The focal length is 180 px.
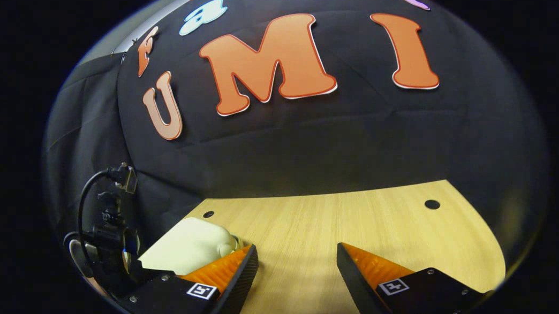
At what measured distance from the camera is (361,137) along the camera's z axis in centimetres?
42.2

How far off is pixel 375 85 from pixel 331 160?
0.896ft

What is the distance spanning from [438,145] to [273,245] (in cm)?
58.1

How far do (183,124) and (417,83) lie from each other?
29.74 inches

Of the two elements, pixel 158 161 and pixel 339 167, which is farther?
pixel 158 161

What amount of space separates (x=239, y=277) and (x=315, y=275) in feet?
0.909

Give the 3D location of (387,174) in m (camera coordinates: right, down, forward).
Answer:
(0.334, 0.056, 0.456)

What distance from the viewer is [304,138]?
1.548 feet

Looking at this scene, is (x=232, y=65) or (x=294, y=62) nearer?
(x=294, y=62)

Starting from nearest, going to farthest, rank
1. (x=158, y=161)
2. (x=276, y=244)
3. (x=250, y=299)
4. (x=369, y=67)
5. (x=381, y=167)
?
(x=250, y=299)
(x=369, y=67)
(x=276, y=244)
(x=381, y=167)
(x=158, y=161)

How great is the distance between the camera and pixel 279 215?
519 millimetres

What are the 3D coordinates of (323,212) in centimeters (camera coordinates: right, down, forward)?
(13.0, 18.7, 47.8)

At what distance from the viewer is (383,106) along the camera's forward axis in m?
0.362

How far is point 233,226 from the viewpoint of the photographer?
520 millimetres

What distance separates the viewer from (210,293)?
56 mm

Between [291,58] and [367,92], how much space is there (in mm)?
211

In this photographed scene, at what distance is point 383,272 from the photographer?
0.234 ft

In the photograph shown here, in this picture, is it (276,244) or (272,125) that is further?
(272,125)

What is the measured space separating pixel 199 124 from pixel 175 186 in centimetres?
43.6

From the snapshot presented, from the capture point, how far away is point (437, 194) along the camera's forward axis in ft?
1.162

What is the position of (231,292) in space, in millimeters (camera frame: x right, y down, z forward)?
(-30, 87, 67)

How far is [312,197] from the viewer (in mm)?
573

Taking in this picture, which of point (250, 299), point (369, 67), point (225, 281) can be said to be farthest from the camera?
point (369, 67)
